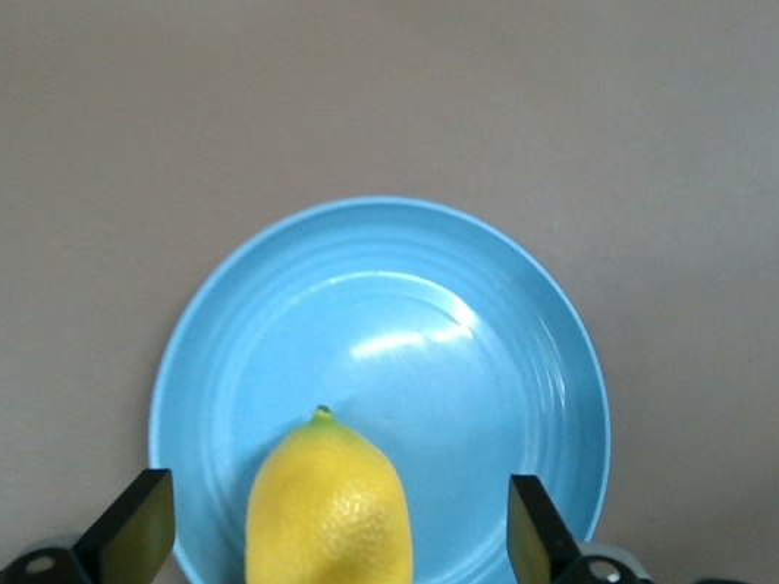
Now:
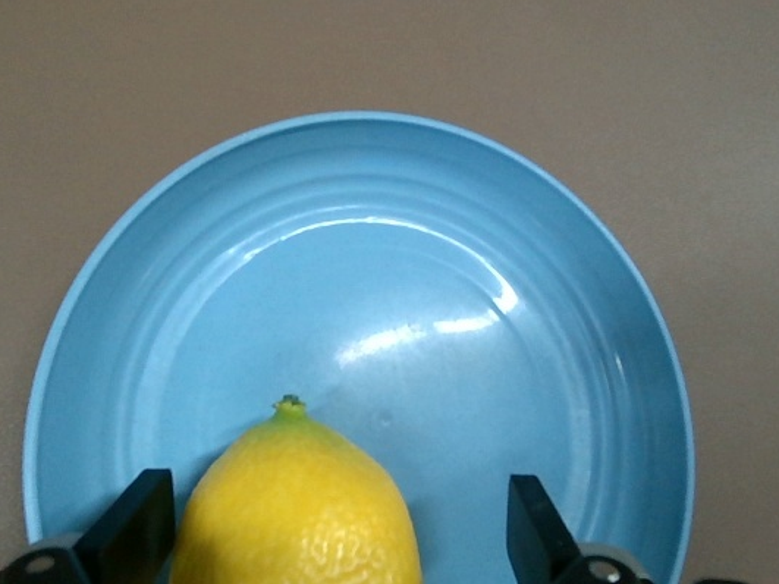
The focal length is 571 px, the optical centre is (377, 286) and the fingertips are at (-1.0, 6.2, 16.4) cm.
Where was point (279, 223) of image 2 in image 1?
[314, 277]
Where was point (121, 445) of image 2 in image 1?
[205, 438]
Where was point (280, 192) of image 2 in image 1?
[315, 255]
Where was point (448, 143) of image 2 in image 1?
[435, 217]
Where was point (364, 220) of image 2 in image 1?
[375, 273]
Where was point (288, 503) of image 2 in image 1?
[323, 478]
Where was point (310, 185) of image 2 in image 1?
[336, 248]
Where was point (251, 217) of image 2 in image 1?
[294, 274]
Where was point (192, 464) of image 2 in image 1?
[254, 450]
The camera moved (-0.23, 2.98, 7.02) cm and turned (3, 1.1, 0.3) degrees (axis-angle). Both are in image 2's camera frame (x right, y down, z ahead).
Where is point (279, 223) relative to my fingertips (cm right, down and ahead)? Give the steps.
In image 1: (314, 277)
Lens distortion: small
Without the rotation = (314, 277) rotated by (-3, -1.1, -0.3) degrees = (303, 307)
Shift in y = 307 - 223 = 84 px
Pixels from centre = 307 - 286 = 21 px
Depth = (focal length × move down - pixels from centre × move ahead) / shift = (571 × 2.98 - 21 × 7.02) / 84 = (1701.58 - 147.42) / 84 = 1554.16 / 84 = 18.5 cm
Right of the camera = (x - centre x) × depth / focal length = (279 - 377) × 18.5 / 571 = -3.2 cm
Down from the camera = (y - centre y) × depth / focal length = (223 - 286) × 18.5 / 571 = -2.0 cm
From the fingertips = (right, down, depth) - fingertips = (-3.2, -2.0, 18.5) - (-1.0, 6.2, 16.4) = (-2.2, -8.2, 2.1) cm
Between the fingers? no
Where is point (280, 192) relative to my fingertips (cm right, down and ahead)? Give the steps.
In image 1: (315, 255)
Lens distortion: small
Without the rotation = (315, 255) rotated by (-3, -1.1, -0.3) degrees = (304, 285)
Shift in y = 285 - 192 = 93 px
Pixels from centre = 285 - 286 = -1 px
Depth = (focal length × move down - pixels from centre × move ahead) / shift = (571 × 2.98 - (-1) × 7.02) / 93 = (1701.58 - (-7.02)) / 93 = 1708.6 / 93 = 18.4 cm
Right of the camera = (x - centre x) × depth / focal length = (280 - 377) × 18.4 / 571 = -3.1 cm
Down from the camera = (y - centre y) × depth / focal length = (192 - 286) × 18.4 / 571 = -3.0 cm
From the fingertips = (right, down, depth) - fingertips = (-3.1, -3.0, 18.4) - (-1.0, 6.2, 16.4) = (-2.1, -9.2, 2.0) cm
Between the fingers? no
